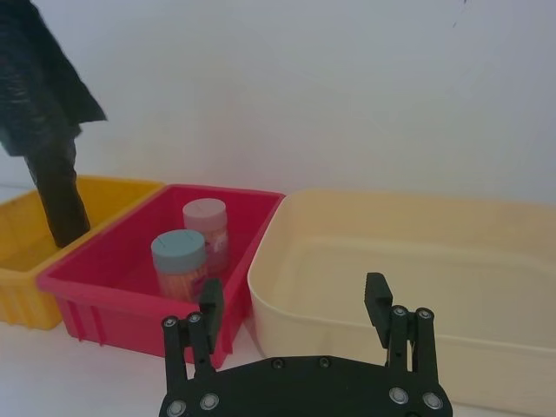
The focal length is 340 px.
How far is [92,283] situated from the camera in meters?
0.356

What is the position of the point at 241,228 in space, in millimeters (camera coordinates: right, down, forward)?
(-53, 30, 488)

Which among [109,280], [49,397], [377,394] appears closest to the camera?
[377,394]

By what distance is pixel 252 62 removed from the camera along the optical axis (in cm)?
47.9

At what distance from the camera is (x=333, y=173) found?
516 mm

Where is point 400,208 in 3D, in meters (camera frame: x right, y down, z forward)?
(0.163, 0.000, 0.455)

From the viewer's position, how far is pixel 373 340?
0.758ft

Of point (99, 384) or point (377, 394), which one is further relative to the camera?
point (99, 384)

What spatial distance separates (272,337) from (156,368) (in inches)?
4.39

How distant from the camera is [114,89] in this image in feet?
1.791

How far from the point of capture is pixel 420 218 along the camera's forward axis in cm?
45.4

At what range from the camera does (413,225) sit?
0.458 m

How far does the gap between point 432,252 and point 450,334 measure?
14.5 centimetres

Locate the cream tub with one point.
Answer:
(392, 286)

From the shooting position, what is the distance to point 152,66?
0.516 m

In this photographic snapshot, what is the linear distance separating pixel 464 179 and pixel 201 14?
1.418 feet

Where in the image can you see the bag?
(39, 95)

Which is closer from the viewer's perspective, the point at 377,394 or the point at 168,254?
the point at 377,394

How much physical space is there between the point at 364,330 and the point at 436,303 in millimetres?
182
